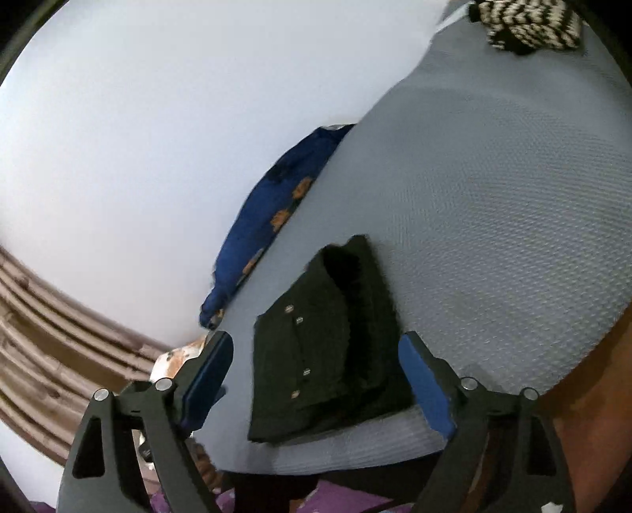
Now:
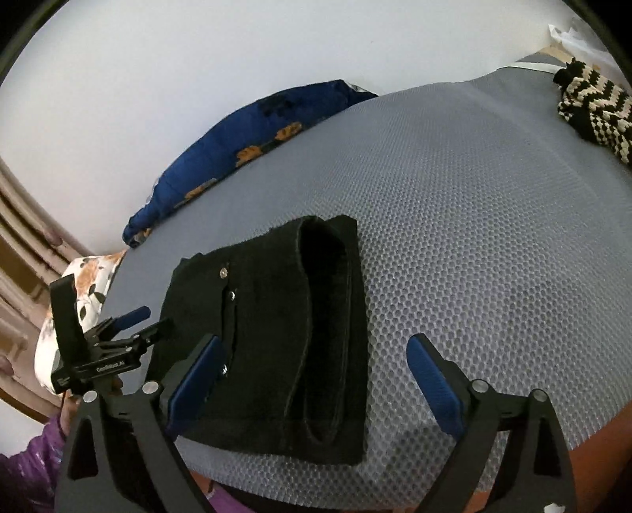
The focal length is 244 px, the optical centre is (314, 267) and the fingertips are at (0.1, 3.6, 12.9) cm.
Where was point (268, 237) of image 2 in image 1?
[307, 271]
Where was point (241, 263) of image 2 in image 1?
[297, 296]
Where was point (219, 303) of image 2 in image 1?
[291, 332]
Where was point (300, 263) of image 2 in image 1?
[330, 279]
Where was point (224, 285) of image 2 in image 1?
[291, 318]
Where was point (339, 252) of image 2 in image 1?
[357, 263]
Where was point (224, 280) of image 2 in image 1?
[291, 314]
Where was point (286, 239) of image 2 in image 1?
[316, 267]
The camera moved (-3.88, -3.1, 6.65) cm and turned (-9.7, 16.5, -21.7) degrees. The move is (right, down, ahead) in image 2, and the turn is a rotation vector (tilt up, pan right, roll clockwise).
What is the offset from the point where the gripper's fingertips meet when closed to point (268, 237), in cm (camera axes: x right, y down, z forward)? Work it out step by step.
Match in image 1: (307, 271)
Lens distortion: small
Without the rotation = (307, 271) rotated by (9.7, -16.5, 21.7) degrees = (242, 212)
Shift in x = 242 - 268 = -26 px
Pixels from centre = 242 - 314 = -72 px
Depth = (focal length × move right - pixels from centre × move ahead) / shift = (244 × (-3.88) - (-72) × 6.65) / (-26) = (-946.72 - (-478.8)) / (-26) = -467.92 / (-26) = 18.0 cm
Right of the camera = (x - centre x) × depth / focal length = (268 - 314) × 18.0 / 244 = -3.4 cm
Down from the camera = (y - centre y) × depth / focal length = (237 - 267) × 18.0 / 244 = -2.2 cm
Offset = (right, down, depth) - fingertips = (-3.4, -2.2, 18.0) - (0.1, 3.6, 12.9) = (-3.5, -5.8, 5.1) cm
Would closing now pinch that exact spot? no
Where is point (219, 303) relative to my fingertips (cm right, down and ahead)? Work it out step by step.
Match in image 1: (291, 332)
Lens distortion: small
Without the rotation = (291, 332) rotated by (9.7, -16.5, 21.7) degrees = (203, 266)
Shift in y = 266 - 303 = -37 px
Pixels from centre = 266 - 267 = -1 px
Depth = (focal length × move down - pixels from centre × move ahead) / shift = (244 × (-3.1) - (-1) × 6.65) / (-37) = (-756.4 - (-6.65)) / (-37) = -749.75 / (-37) = 20.3 cm
Right of the camera ≈ -8.4 cm
Down from the camera ≈ 3.2 cm
Offset = (right, down, depth) - fingertips = (-8.4, 3.2, 20.3) - (0.1, 3.6, 12.9) = (-8.5, -0.4, 7.4) cm
Would closing now pinch that exact spot? no
